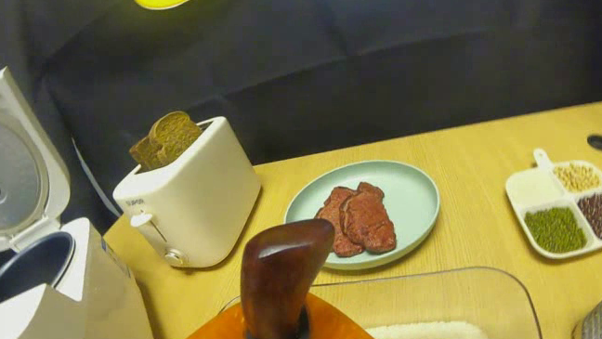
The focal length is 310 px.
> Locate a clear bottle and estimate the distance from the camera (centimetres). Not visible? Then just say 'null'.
null
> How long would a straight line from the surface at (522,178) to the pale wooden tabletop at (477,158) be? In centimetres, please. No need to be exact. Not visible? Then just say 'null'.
10 centimetres
